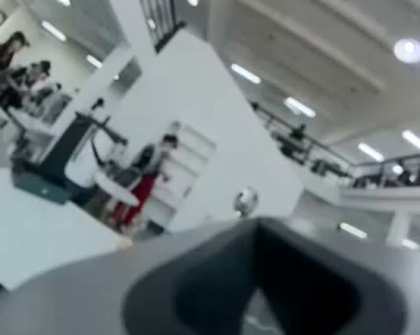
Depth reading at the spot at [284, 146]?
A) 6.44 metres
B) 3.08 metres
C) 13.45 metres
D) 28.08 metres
A) 6.44 metres
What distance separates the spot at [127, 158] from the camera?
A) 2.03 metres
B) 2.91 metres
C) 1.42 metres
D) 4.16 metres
D) 4.16 metres
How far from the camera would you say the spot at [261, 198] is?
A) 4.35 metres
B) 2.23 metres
A) 4.35 metres
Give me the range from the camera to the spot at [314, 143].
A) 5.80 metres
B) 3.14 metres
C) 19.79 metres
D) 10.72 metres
A) 5.80 metres
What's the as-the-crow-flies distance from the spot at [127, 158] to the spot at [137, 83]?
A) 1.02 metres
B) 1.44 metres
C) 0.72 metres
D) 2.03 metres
B) 1.44 metres
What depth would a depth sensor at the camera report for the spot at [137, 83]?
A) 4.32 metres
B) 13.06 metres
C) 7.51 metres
A) 4.32 metres
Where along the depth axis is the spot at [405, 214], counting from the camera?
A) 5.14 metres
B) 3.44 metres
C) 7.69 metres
B) 3.44 metres
